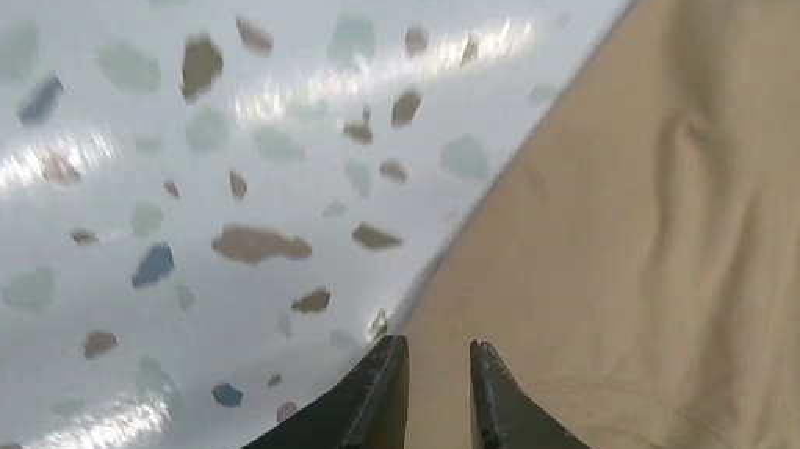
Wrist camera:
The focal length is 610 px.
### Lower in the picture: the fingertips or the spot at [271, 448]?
The spot at [271, 448] is lower in the picture.

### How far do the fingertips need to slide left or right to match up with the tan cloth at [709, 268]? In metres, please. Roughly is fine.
I need to move sideways to line up with the tan cloth at [709, 268], and the move is 0.11 metres to the right.

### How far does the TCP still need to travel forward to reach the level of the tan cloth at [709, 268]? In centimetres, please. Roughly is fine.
The approach depth from the fingertips to the tan cloth at [709, 268] is about 8 centimetres.

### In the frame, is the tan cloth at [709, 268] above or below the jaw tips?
In the frame, the tan cloth at [709, 268] is above the jaw tips.

